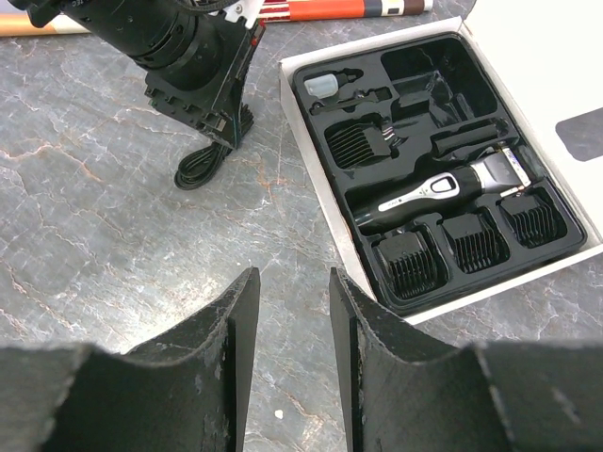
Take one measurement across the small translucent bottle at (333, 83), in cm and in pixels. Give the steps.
Actual size ≈ 5.4 cm
Edges: (307, 91), (357, 77)
Size in pixels = √((357 − 307)² + (91 − 77)²) = 52 px
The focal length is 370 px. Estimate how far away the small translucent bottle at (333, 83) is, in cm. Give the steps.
Depth = focal length × actual size ÷ size in pixels = 370 × 5.4 ÷ 52 = 38.4 cm
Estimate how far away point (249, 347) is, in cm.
12.1
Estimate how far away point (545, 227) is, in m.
0.327
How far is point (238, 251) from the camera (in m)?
0.357
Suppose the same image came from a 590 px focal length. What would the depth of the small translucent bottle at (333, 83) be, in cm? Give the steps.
Depth = focal length × actual size ÷ size in pixels = 590 × 5.4 ÷ 52 = 61.3 cm
